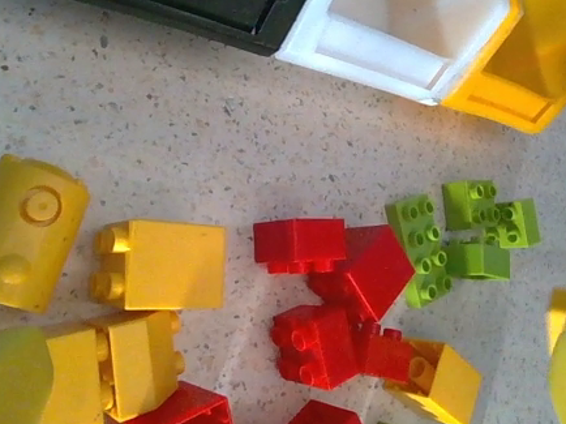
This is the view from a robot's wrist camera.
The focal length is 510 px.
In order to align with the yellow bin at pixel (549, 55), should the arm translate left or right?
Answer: Right
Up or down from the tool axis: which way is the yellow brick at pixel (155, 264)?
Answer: Down
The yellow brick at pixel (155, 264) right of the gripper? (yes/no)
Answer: No
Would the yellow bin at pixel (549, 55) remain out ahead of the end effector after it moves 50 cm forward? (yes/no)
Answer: No
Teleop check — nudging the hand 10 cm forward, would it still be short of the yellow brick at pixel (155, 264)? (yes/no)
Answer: No
